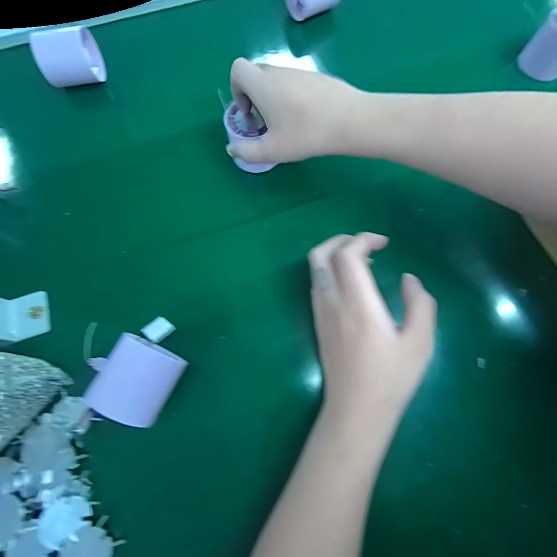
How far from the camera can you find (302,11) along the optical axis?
16.36 inches

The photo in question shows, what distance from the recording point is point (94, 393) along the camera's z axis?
23.1cm

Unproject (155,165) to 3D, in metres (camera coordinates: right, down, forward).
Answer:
(-0.171, -0.157, 0.439)

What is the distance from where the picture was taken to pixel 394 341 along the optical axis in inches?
8.56

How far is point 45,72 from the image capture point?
1.169 ft

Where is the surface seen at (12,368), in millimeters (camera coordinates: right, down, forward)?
(-207, 70, 245)

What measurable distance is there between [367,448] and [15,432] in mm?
264

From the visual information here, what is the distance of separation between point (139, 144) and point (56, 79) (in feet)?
0.35

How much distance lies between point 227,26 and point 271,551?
58.1cm

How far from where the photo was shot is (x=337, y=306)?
0.760 ft

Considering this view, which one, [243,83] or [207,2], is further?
[207,2]

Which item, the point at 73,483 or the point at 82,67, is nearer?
the point at 73,483

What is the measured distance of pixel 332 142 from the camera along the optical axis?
25.4 cm

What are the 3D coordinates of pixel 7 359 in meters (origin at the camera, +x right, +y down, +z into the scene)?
(-0.211, 0.063, 0.245)

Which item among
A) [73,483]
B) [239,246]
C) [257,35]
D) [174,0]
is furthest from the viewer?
[257,35]

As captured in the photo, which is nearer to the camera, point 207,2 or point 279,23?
point 207,2

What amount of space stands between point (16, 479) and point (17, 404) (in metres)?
0.06

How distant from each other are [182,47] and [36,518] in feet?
1.75

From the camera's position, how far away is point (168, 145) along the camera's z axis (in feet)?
1.47

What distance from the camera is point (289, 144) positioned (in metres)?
0.27

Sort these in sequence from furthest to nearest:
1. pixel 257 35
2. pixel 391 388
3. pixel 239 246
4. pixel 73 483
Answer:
1. pixel 257 35
2. pixel 239 246
3. pixel 73 483
4. pixel 391 388

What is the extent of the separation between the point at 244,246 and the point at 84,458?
229 millimetres

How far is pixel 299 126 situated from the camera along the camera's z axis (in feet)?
0.84
